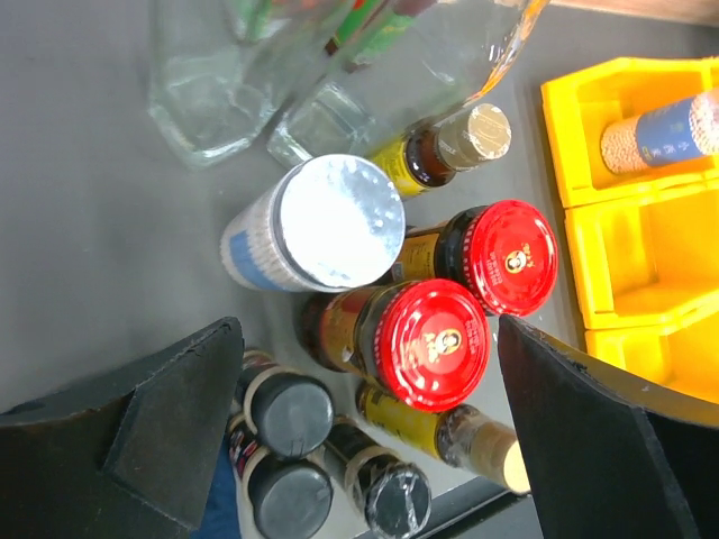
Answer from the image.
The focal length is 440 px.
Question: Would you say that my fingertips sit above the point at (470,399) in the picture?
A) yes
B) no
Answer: A) yes

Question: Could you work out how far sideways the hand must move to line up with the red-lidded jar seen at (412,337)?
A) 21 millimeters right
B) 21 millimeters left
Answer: A) 21 millimeters right

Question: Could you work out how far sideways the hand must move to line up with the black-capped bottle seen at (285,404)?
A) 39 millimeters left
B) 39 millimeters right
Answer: A) 39 millimeters left

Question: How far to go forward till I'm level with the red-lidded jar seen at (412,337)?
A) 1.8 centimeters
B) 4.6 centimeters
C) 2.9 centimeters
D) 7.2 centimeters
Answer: C) 2.9 centimeters

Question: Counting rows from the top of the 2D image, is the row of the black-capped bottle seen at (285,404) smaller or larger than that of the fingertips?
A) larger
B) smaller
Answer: A) larger

